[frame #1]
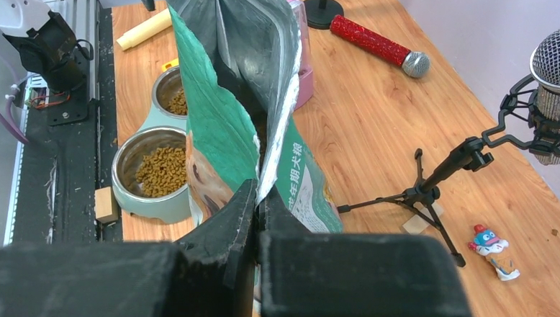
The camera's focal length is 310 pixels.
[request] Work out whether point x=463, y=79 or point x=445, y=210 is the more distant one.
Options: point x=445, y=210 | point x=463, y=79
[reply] point x=463, y=79
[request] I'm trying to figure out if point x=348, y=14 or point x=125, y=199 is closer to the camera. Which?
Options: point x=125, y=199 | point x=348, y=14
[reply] point x=125, y=199
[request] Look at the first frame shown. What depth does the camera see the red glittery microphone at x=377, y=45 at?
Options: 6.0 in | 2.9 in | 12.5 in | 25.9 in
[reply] 25.9 in
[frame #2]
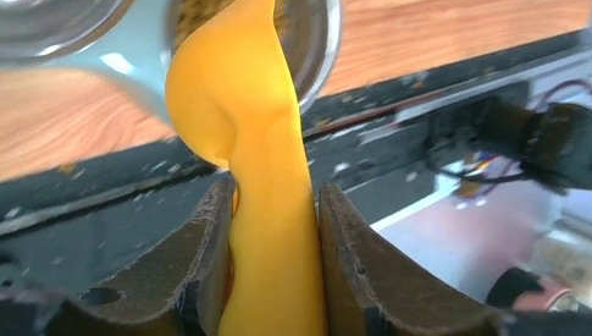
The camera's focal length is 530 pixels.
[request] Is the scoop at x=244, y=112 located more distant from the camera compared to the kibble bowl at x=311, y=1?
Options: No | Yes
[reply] No
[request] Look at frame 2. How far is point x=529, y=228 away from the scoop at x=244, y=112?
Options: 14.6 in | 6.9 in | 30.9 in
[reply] 30.9 in
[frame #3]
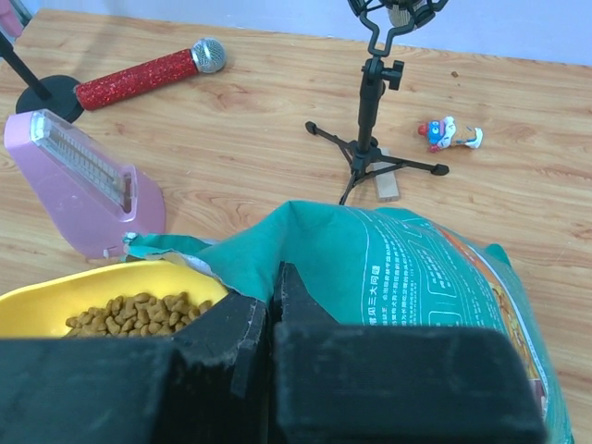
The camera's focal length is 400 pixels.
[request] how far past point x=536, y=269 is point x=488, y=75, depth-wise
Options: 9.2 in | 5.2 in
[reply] 5.2 in
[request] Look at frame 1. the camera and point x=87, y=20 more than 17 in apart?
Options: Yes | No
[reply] Yes
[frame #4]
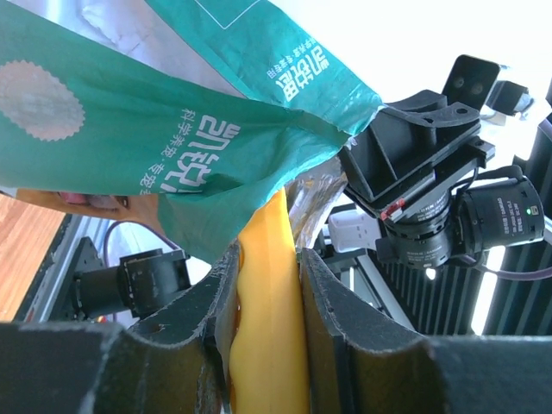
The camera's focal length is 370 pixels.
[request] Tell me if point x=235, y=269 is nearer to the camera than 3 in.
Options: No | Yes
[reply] No
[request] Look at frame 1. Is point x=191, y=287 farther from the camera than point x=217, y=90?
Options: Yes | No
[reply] No
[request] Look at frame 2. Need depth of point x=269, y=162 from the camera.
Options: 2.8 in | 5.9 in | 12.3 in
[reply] 5.9 in
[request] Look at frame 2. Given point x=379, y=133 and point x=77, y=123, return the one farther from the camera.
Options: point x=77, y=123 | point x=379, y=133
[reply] point x=379, y=133
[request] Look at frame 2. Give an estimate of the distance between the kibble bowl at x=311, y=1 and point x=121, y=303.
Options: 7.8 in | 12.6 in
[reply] 12.6 in
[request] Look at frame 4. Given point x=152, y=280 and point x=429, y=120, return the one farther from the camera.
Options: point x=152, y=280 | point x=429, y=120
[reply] point x=152, y=280
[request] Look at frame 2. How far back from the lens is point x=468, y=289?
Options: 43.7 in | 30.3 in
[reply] 30.3 in
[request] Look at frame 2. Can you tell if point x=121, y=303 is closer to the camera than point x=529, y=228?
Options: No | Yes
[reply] Yes
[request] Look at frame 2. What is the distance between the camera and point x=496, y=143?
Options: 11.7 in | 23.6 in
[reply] 23.6 in
